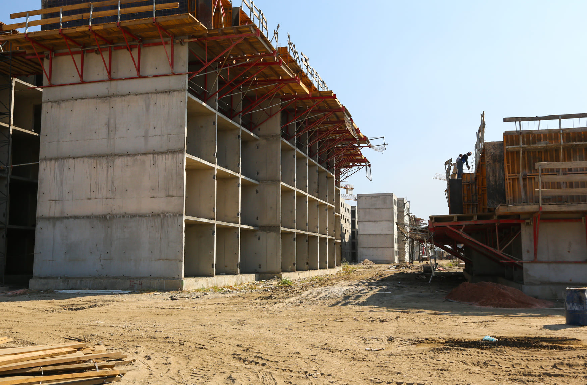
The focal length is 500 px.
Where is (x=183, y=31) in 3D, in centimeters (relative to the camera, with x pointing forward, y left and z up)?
(2044, 448, 657)

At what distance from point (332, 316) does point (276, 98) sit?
1890cm

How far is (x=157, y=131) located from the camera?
2064cm

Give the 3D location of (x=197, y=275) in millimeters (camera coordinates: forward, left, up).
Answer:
(23078, 4441, -3836)

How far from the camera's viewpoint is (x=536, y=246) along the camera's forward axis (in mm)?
17406

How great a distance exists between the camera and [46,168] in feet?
71.4

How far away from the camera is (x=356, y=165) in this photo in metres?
48.4

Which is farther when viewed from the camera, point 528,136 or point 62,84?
point 62,84

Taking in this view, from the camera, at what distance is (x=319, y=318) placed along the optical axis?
12672 mm

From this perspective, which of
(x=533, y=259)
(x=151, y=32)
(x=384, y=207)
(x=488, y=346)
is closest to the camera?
(x=488, y=346)

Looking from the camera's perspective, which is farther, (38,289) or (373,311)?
(38,289)

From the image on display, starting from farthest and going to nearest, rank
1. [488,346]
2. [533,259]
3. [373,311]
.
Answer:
[533,259] → [373,311] → [488,346]

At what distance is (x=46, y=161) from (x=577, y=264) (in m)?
21.3

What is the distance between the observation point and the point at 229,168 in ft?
84.9

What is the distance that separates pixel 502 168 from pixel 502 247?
137 inches

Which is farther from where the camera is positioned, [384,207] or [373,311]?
[384,207]

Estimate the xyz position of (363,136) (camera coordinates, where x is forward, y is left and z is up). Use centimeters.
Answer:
(4103, -575, 459)

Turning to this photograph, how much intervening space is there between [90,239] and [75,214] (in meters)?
1.33

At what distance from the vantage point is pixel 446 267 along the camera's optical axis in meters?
49.2

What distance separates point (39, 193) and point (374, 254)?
62026 millimetres

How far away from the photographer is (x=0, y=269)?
24.2 metres

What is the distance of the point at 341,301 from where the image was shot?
16938mm

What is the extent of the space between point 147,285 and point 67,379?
13979mm
